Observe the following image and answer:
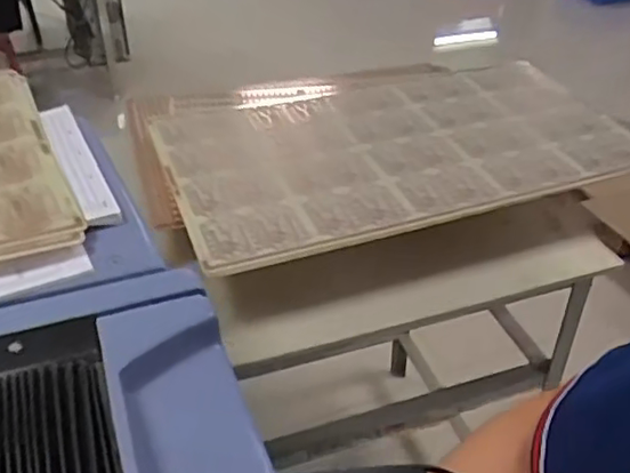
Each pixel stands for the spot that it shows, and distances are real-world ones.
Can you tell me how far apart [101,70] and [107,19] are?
0.184 meters

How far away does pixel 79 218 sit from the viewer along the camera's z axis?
1.756 ft

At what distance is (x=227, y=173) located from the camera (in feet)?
2.793

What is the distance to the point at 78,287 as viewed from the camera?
501 mm

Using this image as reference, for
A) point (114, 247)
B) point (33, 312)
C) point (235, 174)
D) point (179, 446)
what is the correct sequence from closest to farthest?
point (179, 446)
point (33, 312)
point (114, 247)
point (235, 174)

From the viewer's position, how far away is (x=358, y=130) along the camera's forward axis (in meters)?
0.934

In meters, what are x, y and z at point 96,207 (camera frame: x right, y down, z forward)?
(-0.170, -0.023, 0.555)

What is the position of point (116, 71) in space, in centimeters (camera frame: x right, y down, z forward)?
(-74.3, -62.0, 267.3)

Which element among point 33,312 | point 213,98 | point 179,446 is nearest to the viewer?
point 179,446

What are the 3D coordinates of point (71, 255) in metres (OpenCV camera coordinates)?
(-0.177, 0.014, 0.518)

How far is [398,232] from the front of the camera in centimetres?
77.8

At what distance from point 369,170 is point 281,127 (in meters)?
0.158

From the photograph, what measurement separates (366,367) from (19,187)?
3.781 feet

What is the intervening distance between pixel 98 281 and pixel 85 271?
0.048ft

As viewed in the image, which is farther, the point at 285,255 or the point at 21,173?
the point at 285,255

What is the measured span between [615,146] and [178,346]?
27.24 inches

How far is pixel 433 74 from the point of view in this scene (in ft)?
3.582

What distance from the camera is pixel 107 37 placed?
259.8 centimetres

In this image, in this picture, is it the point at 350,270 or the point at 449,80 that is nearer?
the point at 350,270

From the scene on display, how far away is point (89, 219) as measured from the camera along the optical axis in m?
0.544

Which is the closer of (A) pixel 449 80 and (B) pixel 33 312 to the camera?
(B) pixel 33 312

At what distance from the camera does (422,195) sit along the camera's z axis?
0.821 metres

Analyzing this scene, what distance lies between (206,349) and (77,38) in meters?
2.330
